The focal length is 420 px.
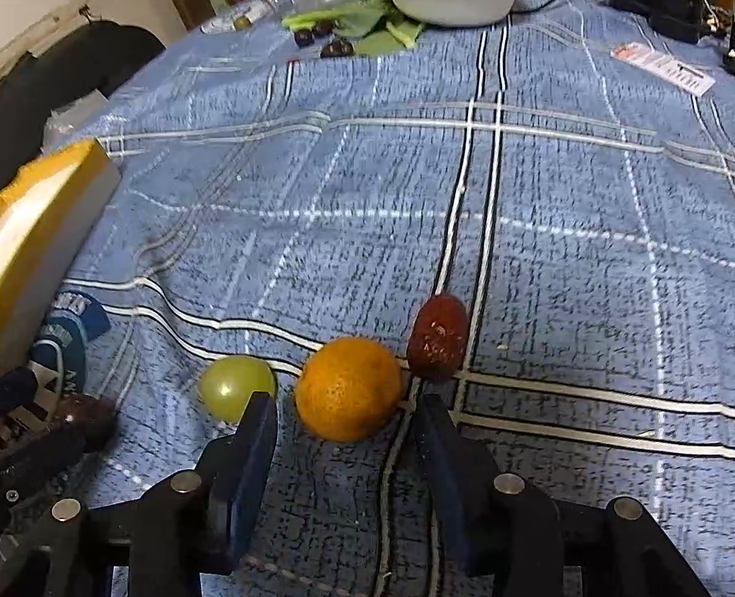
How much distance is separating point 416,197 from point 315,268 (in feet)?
0.19

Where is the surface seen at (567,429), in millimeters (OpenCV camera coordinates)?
(63, 41, 114)

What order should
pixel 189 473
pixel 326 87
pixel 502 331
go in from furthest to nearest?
pixel 326 87, pixel 502 331, pixel 189 473

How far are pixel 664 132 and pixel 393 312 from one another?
19.6 cm

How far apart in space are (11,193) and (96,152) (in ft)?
0.53

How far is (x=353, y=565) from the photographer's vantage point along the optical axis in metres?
0.10

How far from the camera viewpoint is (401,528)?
4.21 inches

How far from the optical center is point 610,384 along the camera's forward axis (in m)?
0.12

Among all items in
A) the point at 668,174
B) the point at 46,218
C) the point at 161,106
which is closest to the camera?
the point at 668,174

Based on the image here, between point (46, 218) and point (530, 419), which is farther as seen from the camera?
point (46, 218)

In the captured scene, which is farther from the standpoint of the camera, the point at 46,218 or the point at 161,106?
the point at 161,106

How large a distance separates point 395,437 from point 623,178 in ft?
0.53

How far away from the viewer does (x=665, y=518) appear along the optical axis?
88 mm

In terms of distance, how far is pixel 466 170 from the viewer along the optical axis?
19.1cm

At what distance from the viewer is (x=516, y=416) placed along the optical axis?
12.1 centimetres

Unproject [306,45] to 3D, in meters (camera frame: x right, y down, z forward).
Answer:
(-0.057, -0.251, 0.351)

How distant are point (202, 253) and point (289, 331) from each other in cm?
7.7

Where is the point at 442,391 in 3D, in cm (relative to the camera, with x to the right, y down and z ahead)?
(2.5, 3.1, 13.3)

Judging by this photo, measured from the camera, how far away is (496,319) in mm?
143

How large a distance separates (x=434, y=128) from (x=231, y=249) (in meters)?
0.13

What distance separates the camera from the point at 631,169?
170 millimetres

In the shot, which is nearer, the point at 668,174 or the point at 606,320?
the point at 606,320

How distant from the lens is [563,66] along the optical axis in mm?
236
